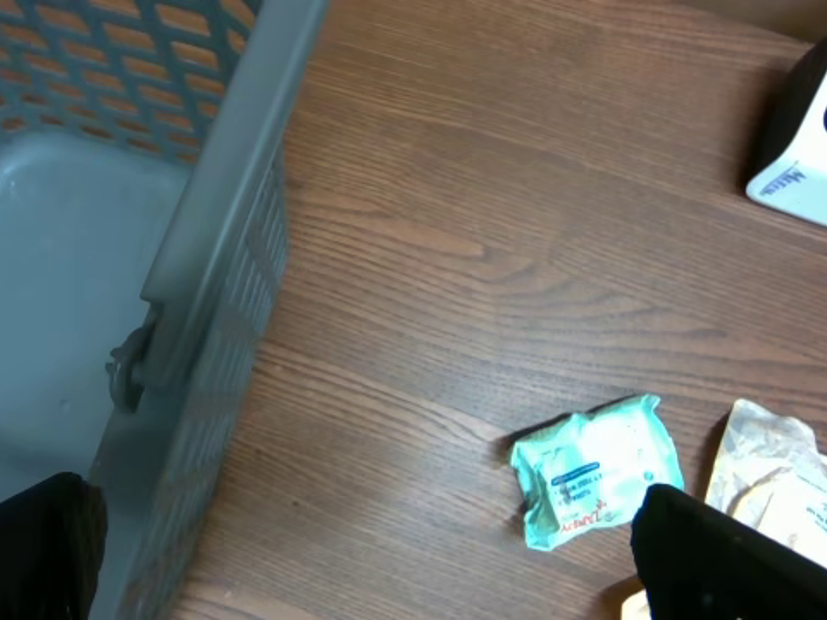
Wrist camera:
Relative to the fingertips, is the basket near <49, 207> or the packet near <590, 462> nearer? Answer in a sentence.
For the basket versus the packet near <590, 462>, the item nearer the tool tip is the packet.
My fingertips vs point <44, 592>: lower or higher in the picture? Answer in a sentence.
The fingertips are higher in the picture.
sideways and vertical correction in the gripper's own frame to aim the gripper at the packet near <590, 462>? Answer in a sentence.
To center the packet near <590, 462> on the tool axis, the gripper moves 14.9 cm to the right and 17.8 cm down.
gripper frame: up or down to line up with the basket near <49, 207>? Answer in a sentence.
In the end effector's frame, pointing straight at the basket near <49, 207> requires the gripper to move down.
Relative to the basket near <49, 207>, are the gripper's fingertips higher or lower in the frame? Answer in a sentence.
In the frame, the gripper's fingertips appear lower than the basket near <49, 207>.
